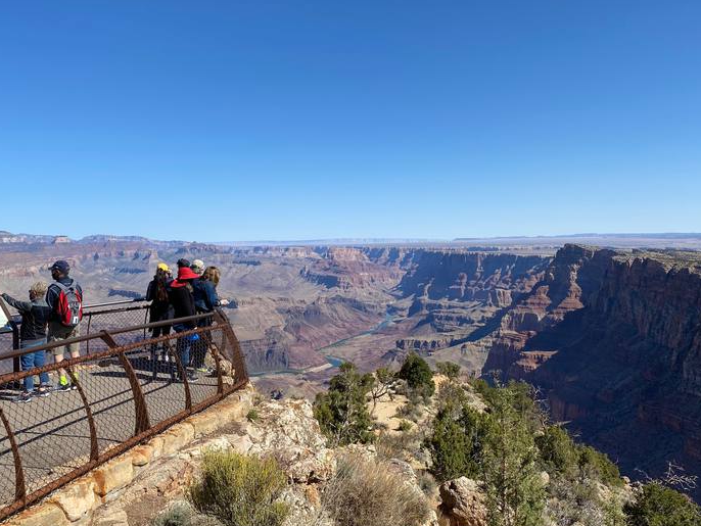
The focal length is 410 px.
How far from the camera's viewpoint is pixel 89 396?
25.1 ft

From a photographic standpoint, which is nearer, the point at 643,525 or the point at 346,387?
the point at 643,525

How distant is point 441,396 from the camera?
2604cm

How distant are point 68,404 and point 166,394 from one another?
1506 mm

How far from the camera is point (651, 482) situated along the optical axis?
13.3 metres

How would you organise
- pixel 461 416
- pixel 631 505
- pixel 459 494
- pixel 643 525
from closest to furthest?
pixel 459 494
pixel 643 525
pixel 631 505
pixel 461 416

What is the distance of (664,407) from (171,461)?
61250 mm

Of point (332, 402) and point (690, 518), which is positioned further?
point (332, 402)

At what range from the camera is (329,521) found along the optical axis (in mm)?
5551

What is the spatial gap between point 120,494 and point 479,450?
12.9 metres

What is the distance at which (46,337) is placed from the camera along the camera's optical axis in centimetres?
749

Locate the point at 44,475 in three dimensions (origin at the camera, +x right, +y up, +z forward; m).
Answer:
(-3.54, -2.46, 4.79)

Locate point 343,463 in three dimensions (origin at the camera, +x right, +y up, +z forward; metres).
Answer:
(-0.11, -3.43, 7.05)

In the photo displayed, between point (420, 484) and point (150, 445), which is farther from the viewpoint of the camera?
point (420, 484)

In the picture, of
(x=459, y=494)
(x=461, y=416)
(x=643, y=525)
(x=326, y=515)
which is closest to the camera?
(x=326, y=515)

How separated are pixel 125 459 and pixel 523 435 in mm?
6276

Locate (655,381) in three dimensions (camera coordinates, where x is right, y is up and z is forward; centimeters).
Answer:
(4280, -1664, 5717)

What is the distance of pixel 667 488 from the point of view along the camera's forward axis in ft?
45.2

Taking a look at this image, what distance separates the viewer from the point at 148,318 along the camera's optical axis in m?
9.36

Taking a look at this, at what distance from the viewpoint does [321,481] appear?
21.0 ft

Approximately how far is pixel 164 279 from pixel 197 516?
207 inches

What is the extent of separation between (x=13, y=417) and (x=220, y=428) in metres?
3.06

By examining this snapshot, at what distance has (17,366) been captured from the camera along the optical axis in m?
7.33
